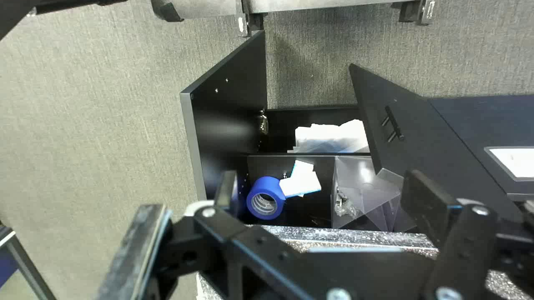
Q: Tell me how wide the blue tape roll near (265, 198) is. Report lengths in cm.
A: About 11.1 centimeters
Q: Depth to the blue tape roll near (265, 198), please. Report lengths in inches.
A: About 38.4 inches
